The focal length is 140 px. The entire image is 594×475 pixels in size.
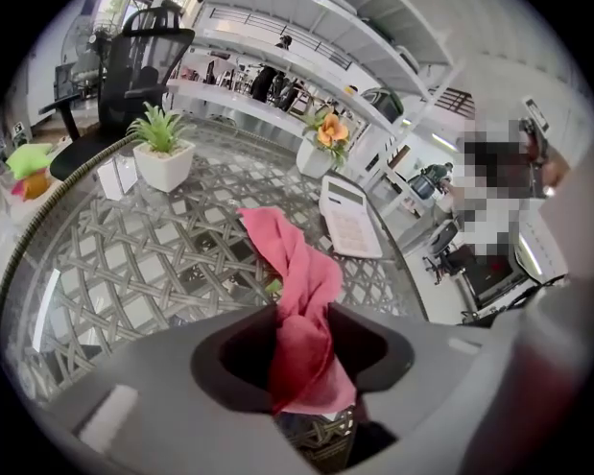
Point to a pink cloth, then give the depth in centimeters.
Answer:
[296, 271], 11.1 centimeters

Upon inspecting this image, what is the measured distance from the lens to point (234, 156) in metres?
0.259

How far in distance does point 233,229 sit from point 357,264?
0.654ft

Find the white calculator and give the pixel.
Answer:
[350,217]

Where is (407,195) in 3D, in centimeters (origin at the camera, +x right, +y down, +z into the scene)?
(115.6, -43.9, 125.5)

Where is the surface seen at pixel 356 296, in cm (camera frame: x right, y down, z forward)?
(8.5, 8.5, 19.0)

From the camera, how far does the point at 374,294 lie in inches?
8.24

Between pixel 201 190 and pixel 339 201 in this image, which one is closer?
pixel 201 190

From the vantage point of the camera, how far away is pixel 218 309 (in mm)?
107

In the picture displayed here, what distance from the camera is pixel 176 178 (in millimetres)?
128

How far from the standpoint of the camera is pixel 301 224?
23.0 cm

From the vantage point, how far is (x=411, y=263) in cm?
207.6

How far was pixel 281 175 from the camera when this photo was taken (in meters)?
0.296

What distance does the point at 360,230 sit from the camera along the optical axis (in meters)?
0.242

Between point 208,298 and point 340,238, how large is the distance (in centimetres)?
17.8

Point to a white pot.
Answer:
(163, 155)

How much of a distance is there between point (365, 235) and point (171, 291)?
0.905ft

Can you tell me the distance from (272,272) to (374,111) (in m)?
1.201

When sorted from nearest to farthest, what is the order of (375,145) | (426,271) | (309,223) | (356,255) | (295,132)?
(356,255)
(309,223)
(295,132)
(375,145)
(426,271)

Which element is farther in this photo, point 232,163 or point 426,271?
point 426,271
